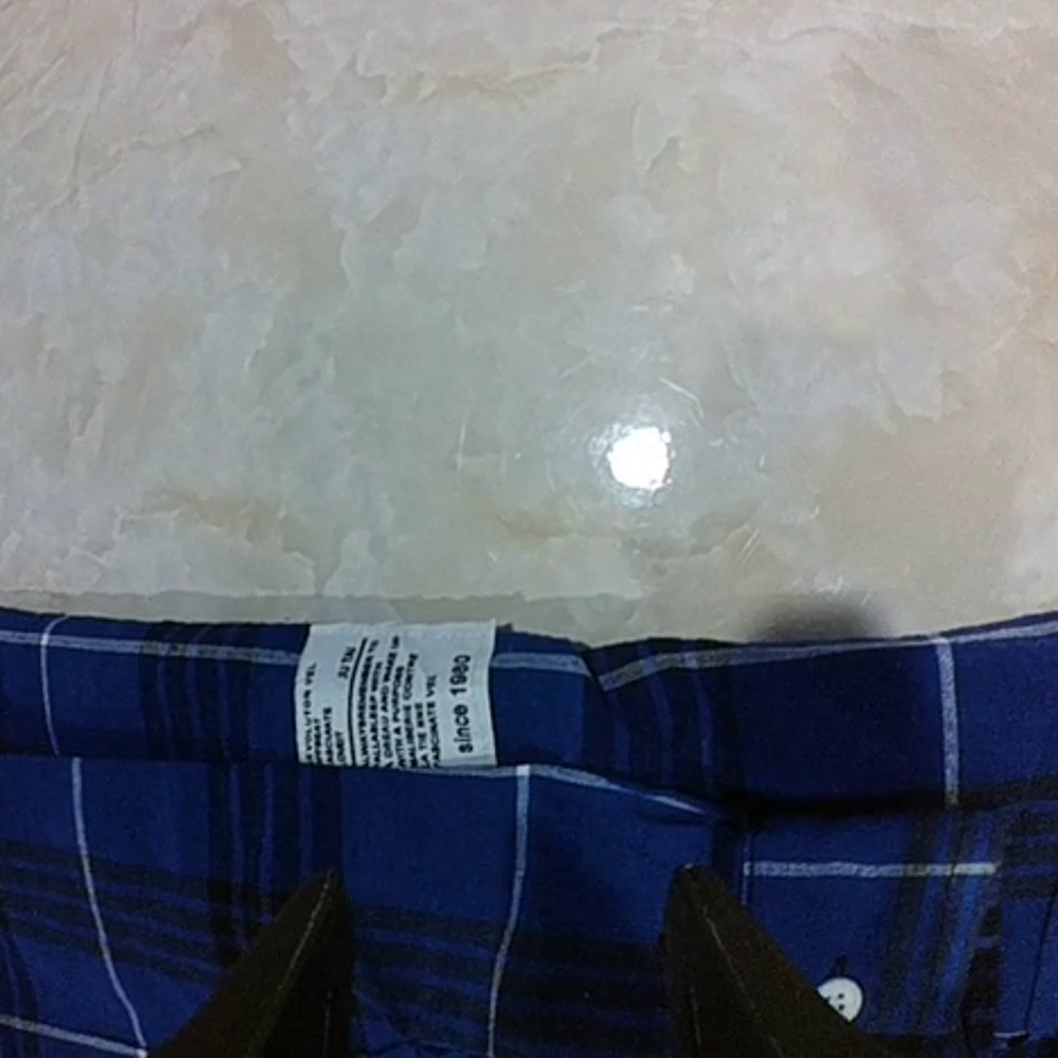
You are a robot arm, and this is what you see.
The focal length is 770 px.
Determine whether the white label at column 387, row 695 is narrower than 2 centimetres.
No.
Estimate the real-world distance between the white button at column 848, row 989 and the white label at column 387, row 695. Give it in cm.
12.4 centimetres.
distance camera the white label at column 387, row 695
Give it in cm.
17.4 centimetres.
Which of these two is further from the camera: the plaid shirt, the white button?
The plaid shirt.
